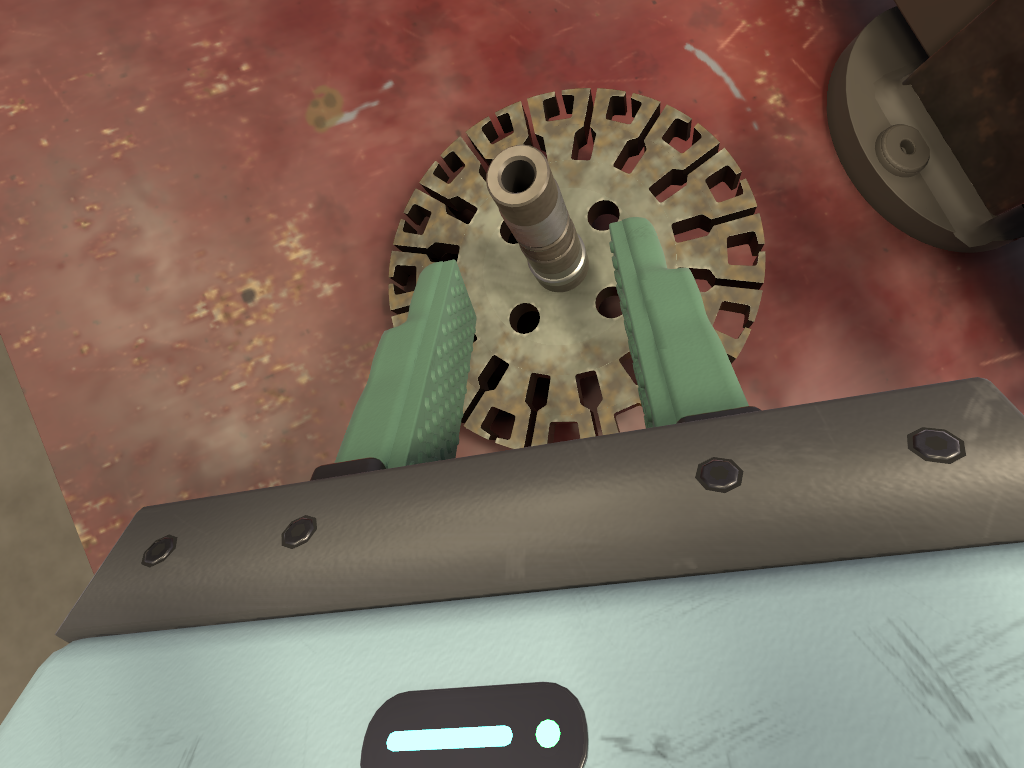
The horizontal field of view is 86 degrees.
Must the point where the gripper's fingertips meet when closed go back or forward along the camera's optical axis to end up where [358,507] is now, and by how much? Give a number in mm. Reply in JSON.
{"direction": "back", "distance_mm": 81}

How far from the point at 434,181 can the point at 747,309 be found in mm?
148

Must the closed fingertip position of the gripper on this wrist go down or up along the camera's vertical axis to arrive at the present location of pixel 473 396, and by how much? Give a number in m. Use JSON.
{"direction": "down", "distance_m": 0.036}

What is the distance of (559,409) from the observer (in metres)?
0.225

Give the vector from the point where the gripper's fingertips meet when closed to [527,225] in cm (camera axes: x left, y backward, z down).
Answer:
(0.2, -1.9, -1.9)

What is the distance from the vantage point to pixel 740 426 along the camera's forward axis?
0.063 metres

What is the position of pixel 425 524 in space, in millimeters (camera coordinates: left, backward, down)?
(10, -64, 16)

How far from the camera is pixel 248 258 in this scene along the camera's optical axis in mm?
259

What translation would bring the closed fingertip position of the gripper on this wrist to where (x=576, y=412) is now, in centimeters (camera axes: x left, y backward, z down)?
(-1.9, -7.4, 4.2)

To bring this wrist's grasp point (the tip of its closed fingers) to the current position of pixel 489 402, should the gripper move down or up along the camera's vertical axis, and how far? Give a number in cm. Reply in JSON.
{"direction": "down", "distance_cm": 3.8}

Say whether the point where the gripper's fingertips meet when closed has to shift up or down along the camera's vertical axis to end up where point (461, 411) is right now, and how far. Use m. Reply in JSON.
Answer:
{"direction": "down", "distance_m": 0.037}

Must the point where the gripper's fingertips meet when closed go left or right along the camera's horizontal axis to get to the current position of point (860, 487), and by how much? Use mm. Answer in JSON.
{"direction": "right", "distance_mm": 27}

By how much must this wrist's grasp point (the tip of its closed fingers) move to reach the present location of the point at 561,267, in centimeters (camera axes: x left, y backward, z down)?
(-1.1, -5.6, -1.4)

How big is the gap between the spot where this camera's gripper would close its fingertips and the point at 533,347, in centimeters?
8.3

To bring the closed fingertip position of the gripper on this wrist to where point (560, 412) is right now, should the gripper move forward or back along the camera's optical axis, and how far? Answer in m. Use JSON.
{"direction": "forward", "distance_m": 0.075}

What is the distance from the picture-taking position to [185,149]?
0.867 ft

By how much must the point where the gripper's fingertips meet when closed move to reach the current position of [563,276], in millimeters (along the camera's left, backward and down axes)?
(-13, -66, -12)

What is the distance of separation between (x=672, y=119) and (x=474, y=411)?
0.147m

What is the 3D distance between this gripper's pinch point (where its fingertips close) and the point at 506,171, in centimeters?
3.5
